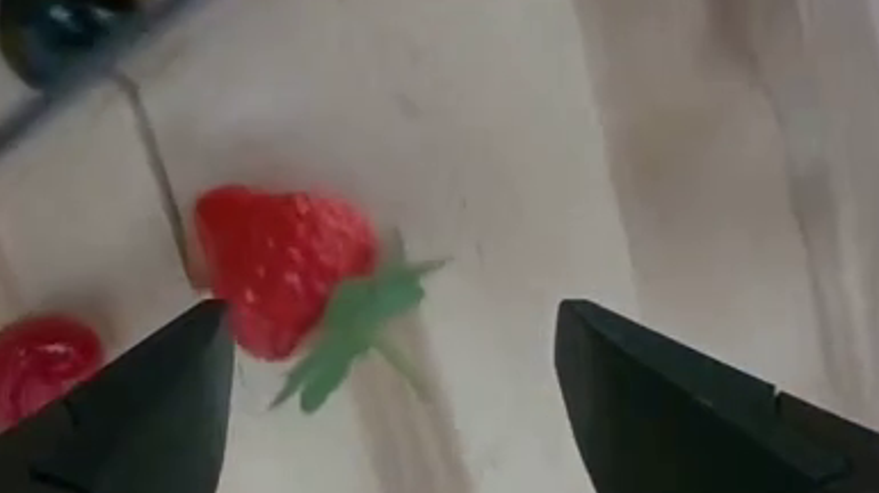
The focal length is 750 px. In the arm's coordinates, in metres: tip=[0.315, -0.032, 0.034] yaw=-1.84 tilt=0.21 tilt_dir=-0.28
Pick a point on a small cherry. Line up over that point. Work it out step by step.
Small cherry: pixel (37, 366)
Going straight down, the gripper lands at: (396, 266)
Gap right in the picture ≈ -0.067 m
Gap up in the picture ≈ -0.014 m
Picture right, in the arm's axes = (cos(yaw), sin(yaw)) = (cos(-1.84), sin(-1.84)) = (-0.266, -0.964)
Picture up, in the arm's axes = (-sin(yaw), cos(yaw)) = (0.964, -0.266)
Move = gap right × picture right + gap up × picture up = -0.067 × (-0.266, -0.964) + (-0.014) × (0.964, -0.266) = (0.004, 0.068) m
Goal = tip + move = (0.315, -0.032) + (0.004, 0.068) = (0.319, 0.036) m
Length of the move = √(0.004² + 0.068²) = 0.068 m
Already lined up (within 0.02 m)? 0.068 ≥ 0.02, so no
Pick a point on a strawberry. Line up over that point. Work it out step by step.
Strawberry: pixel (281, 268)
Going straight down, the gripper lands at: (396, 266)
Gap right in the picture ≈ -0.021 m
Gap up in the picture ≈ 0.006 m
Picture right, in the arm's axes = (cos(yaw), sin(yaw)) = (cos(-1.84), sin(-1.84)) = (-0.266, -0.964)
Picture up, in the arm's axes = (-sin(yaw), cos(yaw)) = (0.964, -0.266)
Move = gap right × picture right + gap up × picture up = -0.021 × (-0.266, -0.964) + 0.006 × (0.964, -0.266) = (0.011, 0.019) m
Goal = tip + move = (0.315, -0.032) + (0.011, 0.019) = (0.326, -0.013) m
Length of the move = √(0.011² + 0.019²) = 0.022 m
Already lined up (within 0.02 m)? 0.022 ≥ 0.02, so no
